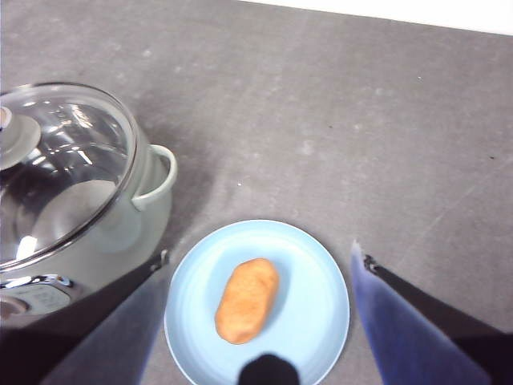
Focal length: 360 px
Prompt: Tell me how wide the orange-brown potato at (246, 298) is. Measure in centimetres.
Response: Around 5.1 cm, I'd say.

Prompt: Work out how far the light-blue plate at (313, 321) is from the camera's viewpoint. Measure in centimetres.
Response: 39.5 cm or so.

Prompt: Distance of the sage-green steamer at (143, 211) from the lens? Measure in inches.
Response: Depth: 14.9 in.

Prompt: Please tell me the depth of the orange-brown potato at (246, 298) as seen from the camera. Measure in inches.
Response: Roughly 14.1 in.

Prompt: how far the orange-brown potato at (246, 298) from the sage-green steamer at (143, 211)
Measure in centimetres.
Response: Around 14.0 cm, point to point.

